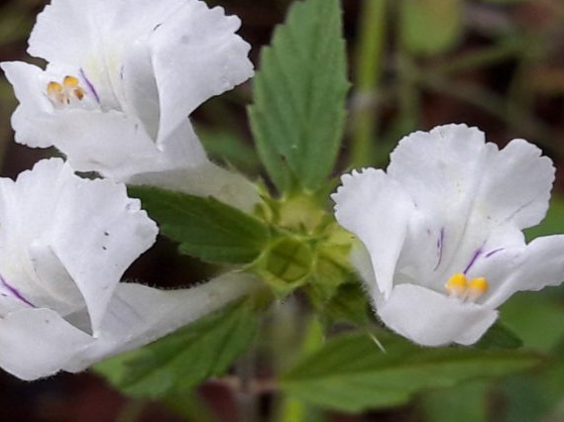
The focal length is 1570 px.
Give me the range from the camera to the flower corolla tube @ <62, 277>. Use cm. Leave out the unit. 10.2
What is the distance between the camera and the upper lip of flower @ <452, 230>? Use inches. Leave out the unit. 4.1
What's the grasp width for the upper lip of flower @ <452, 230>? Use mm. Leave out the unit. 14
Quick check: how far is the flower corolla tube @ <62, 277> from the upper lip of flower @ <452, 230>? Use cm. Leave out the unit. 2.6
